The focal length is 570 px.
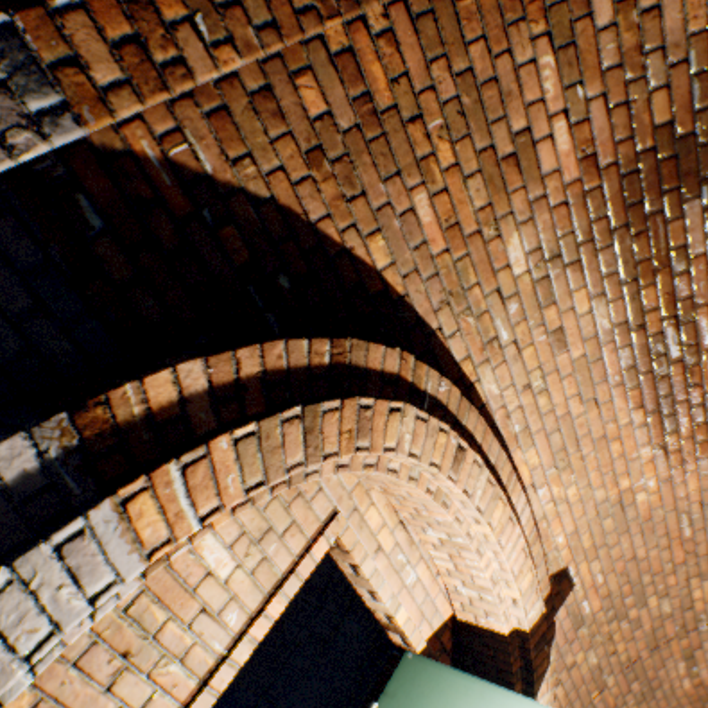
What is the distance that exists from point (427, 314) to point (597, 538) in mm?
2242

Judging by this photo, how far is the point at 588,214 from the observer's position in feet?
9.01

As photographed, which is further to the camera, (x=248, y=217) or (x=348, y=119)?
(x=348, y=119)

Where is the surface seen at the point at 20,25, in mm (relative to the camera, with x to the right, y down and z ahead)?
(-730, -730, 1479)

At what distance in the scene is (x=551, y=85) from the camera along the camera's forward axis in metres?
2.48

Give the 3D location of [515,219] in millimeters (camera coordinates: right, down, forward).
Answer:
(782, -632, 2690)

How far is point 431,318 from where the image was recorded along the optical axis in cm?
268

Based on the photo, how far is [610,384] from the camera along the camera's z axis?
3196mm

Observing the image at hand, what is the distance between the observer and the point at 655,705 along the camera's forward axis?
4.72m

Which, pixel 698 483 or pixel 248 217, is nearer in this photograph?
pixel 248 217

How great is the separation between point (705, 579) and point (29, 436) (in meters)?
4.70

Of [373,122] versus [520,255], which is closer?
[373,122]

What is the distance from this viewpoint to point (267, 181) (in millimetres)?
2152

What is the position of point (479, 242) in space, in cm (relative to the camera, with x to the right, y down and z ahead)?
(61, -52, 268)

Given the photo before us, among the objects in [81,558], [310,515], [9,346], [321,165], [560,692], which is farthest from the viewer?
[560,692]

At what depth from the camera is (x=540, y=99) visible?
250 cm

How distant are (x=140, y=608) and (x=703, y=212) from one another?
304 cm

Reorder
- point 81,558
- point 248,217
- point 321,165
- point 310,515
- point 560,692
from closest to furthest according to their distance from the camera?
point 81,558 < point 248,217 < point 321,165 < point 310,515 < point 560,692

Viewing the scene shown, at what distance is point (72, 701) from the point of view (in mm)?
1900

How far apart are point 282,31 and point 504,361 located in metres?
1.77

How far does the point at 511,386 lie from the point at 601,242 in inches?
34.1

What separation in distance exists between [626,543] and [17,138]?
4029mm

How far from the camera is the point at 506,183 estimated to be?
2616 mm
